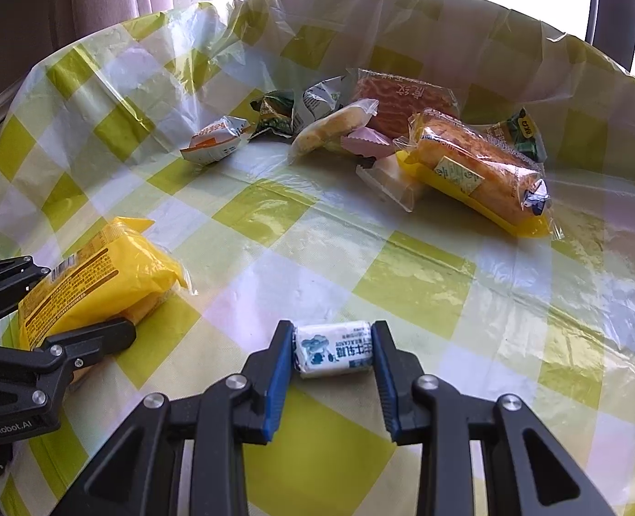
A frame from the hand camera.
(1) At which pixel can you see the orange-and-white packet, and how far away, in centimetres?
Solution: column 214, row 139, 21.6 cm
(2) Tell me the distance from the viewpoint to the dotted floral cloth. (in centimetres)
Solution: not in view
(3) So how far away from us is the small white wrapped candy in this picture? (in centimetres)
Solution: 10.8 cm
(4) How far apart are the yellow-checked tablecloth @ column 411, row 276 and the surface at column 402, row 475 in real space, point to point? (in centimetres)
Solution: 10.0 cm
